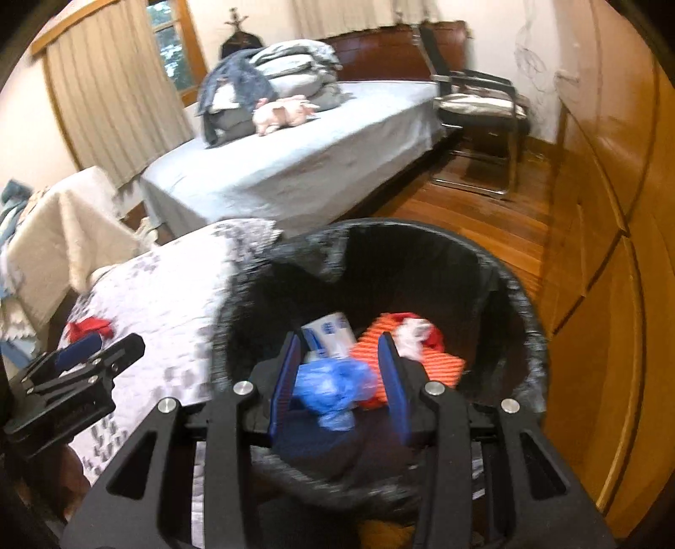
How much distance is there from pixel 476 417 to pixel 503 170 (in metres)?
1.736

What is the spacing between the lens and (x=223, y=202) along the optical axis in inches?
26.24

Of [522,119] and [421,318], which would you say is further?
[522,119]

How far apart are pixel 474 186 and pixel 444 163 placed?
36.6 centimetres

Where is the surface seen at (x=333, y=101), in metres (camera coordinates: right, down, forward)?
(-0.032, -0.962, 1.185)

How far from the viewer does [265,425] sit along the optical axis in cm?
6.6

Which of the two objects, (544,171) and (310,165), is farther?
(544,171)

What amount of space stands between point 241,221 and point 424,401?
0.499 metres

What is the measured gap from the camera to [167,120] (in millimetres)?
1751

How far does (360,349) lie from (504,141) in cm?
177.0

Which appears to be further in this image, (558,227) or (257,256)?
(558,227)

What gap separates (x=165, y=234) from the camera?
1658mm

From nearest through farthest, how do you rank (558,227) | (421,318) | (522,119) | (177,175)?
(421,318) → (558,227) → (522,119) → (177,175)

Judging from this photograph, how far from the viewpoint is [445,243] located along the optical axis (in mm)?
309

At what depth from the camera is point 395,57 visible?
1.575 metres

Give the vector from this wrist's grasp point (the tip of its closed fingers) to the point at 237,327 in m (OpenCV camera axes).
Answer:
(-0.110, 0.018, 0.131)

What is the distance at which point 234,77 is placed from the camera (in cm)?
100.4

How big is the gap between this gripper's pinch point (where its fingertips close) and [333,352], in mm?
240

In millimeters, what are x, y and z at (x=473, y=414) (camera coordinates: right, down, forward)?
(45, 46, 69)

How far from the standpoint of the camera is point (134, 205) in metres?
1.931

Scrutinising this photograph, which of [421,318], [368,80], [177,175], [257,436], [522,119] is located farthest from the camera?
[368,80]

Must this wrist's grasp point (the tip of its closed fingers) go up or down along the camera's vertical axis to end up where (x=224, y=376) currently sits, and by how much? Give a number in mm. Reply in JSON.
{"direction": "down", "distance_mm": 56}

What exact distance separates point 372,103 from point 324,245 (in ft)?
3.985

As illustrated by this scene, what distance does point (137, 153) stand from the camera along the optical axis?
1.692 meters

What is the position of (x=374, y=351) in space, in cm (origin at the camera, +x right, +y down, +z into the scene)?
(4.6, 9.7, 32.7)

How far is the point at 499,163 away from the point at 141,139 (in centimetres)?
299.9

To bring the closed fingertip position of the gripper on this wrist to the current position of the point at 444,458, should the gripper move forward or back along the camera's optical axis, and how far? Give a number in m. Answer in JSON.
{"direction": "back", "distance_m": 0.080}
